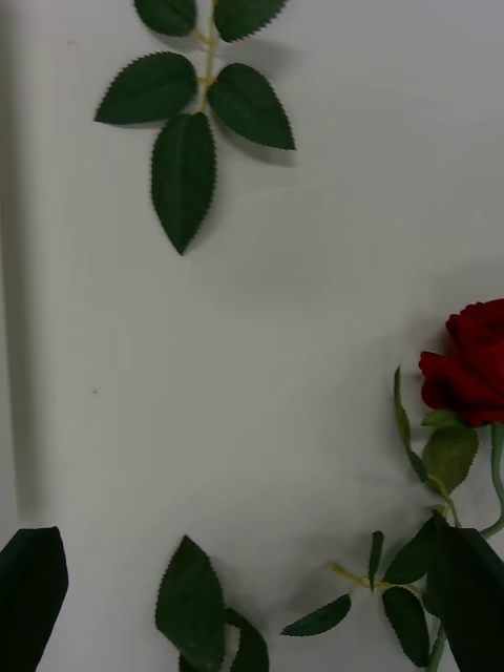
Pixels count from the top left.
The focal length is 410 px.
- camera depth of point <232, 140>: 0.242 meters
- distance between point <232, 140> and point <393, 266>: 0.124 meters
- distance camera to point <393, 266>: 0.258 meters
